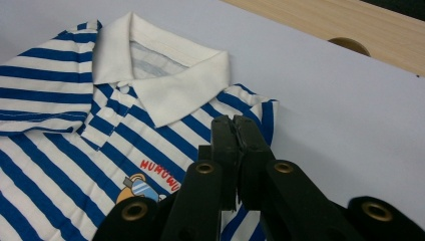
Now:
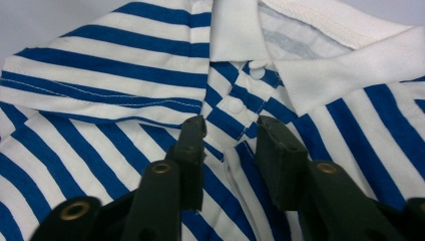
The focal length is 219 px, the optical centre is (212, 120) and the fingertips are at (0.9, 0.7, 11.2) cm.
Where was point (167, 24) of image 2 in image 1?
[60, 61]
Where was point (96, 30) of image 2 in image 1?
[5, 69]
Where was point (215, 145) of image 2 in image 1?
[93, 140]
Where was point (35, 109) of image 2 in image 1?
out of view
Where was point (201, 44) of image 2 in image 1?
[86, 73]
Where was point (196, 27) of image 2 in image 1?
[83, 62]
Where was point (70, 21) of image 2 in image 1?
out of view
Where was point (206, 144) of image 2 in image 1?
[87, 140]
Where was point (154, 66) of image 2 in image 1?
[52, 91]
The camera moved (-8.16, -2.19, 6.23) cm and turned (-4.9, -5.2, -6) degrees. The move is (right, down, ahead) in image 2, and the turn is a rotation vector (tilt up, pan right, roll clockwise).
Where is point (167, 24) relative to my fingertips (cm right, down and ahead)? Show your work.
Match in image 1: (60, 61)
Lens distortion: small
Corrected for the turn = (60, 61) rotated by (4.9, 5.2, 6) degrees = (91, 30)
Parallax in x = 91 - 167 = -76 px
Pixels from centre = 91 - 212 = -121 px
Depth = (focal length · move right - pixels from centre · move ahead) / parallax = (219 · (-8.16) - (-121) · 6.23) / (-76) = (-1787.04 - (-753.83)) / (-76) = -1033.21 / (-76) = 13.6 cm
Right of the camera = (x - centre x) · depth / focal length = (167 - 212) · 13.6 / 219 = -2.8 cm
Down from the camera = (y - centre y) · depth / focal length = (24 - 120) · 13.6 / 219 = -6.0 cm
Offset = (right, down, depth) - fingertips = (-2.8, -6.0, 13.6) - (0.9, 0.7, 11.2) = (-3.7, -6.7, 2.4) cm
Between the fingers? no
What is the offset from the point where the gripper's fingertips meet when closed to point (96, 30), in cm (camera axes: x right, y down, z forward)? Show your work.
Match in image 1: (5, 69)
Lens distortion: small
Corrected for the turn = (5, 69) rotated by (4.9, 5.2, 6) degrees = (42, 34)
Parallax in x = 42 - 96 = -54 px
Pixels from centre = 42 - 212 = -170 px
Depth = (focal length · move right - pixels from centre · move ahead) / parallax = (219 · (-8.16) - (-170) · 6.23) / (-54) = (-1787.04 - (-1059.1)) / (-54) = -727.94 / (-54) = 13.5 cm
Right of the camera = (x - centre x) · depth / focal length = (96 - 212) · 13.5 / 219 = -7.2 cm
Down from the camera = (y - centre y) · depth / focal length = (30 - 120) · 13.5 / 219 = -5.5 cm
Offset = (right, down, depth) - fingertips = (-7.2, -5.5, 13.5) - (0.9, 0.7, 11.2) = (-8.1, -6.2, 2.3) cm
Between the fingers? no
